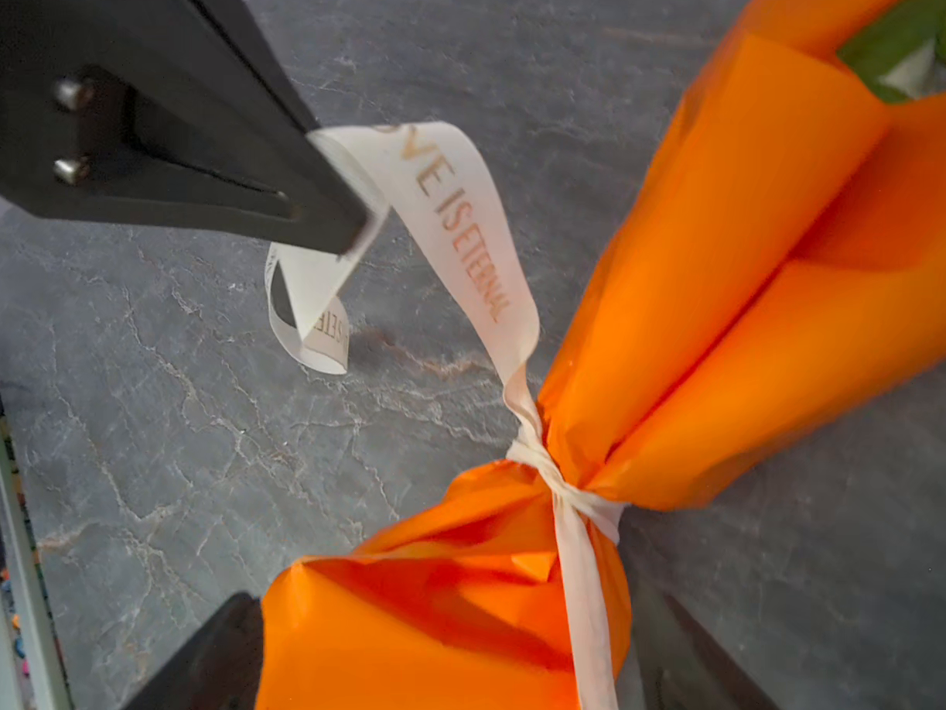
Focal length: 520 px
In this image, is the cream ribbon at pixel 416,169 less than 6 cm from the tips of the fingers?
Nope.
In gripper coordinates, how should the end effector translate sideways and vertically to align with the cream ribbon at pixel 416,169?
Shift 0.5 cm left and 6.3 cm up.
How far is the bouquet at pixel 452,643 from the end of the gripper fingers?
Estimated at 10.7 cm.
